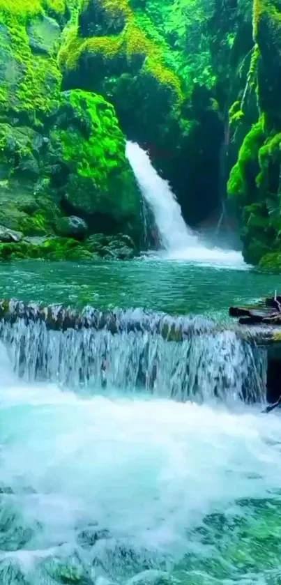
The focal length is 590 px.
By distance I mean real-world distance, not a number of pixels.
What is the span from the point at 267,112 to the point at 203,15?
28.0 ft

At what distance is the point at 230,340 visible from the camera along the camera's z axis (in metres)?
7.12

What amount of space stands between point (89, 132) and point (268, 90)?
6969 mm

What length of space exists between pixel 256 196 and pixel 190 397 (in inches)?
435

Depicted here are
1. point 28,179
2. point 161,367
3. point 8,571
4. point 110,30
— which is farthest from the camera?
point 110,30

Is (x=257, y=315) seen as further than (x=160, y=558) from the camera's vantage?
Yes

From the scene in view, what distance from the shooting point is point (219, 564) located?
3.68 meters

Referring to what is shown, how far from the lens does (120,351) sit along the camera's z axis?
24.5 ft

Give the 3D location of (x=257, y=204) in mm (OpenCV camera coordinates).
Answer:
(3304, -2478, 16562)

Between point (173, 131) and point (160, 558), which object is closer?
point (160, 558)

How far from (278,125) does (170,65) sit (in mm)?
8381

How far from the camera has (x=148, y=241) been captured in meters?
20.1

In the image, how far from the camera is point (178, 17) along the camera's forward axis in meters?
24.0

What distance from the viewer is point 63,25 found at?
76.9 ft

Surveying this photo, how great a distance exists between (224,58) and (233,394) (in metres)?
17.0

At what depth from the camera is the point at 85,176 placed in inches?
767

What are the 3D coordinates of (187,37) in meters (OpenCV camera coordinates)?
(1.86, -10.15, 23.36)

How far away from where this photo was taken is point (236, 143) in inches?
762

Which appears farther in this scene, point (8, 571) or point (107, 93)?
point (107, 93)

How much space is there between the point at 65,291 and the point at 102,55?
15510 millimetres

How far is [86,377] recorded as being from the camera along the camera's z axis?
754 cm

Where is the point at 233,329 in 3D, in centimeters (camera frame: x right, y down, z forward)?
(113, 45, 716)

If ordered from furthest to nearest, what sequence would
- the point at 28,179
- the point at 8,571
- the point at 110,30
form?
1. the point at 110,30
2. the point at 28,179
3. the point at 8,571
